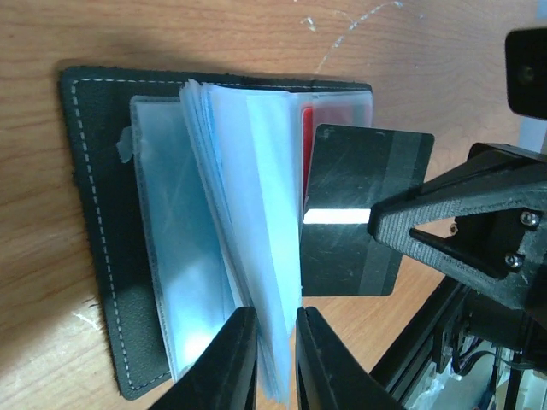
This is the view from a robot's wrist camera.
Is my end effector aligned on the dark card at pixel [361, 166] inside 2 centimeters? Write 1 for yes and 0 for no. 0
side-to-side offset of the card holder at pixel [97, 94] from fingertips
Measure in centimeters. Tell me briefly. Roughly 4.9 centimeters left.
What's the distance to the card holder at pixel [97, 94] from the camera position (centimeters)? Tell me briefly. About 9.0 centimeters from the camera.
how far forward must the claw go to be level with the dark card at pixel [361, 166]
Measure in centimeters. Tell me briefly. 6.8 centimeters forward.
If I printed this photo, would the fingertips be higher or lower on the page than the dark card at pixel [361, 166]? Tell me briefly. The fingertips are lower in the photo.
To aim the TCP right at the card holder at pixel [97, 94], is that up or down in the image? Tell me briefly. Shift up.
